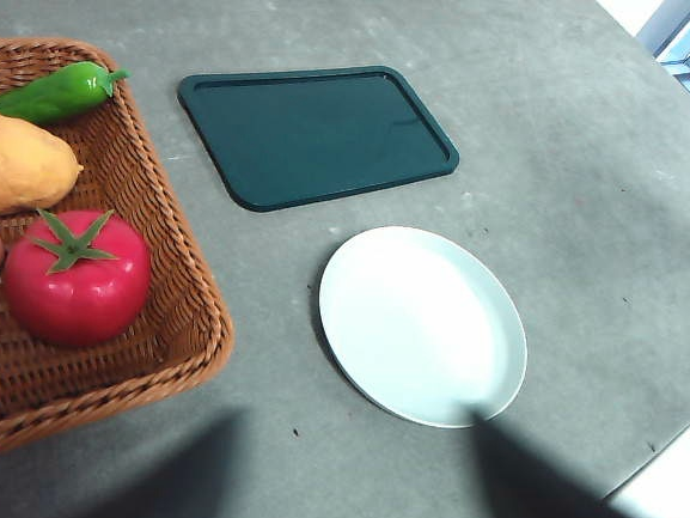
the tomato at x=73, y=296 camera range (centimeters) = 30.0
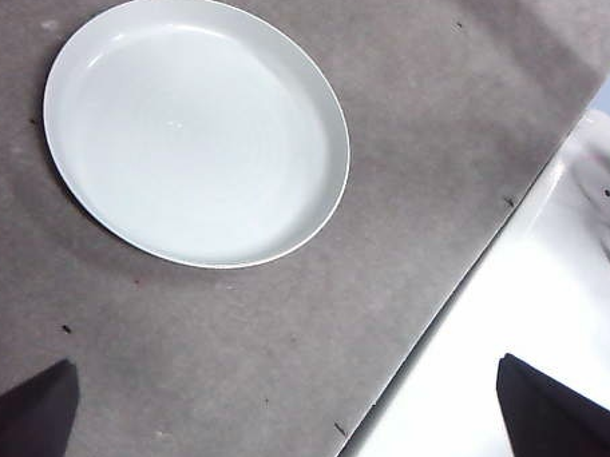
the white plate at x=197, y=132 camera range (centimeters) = 38.3
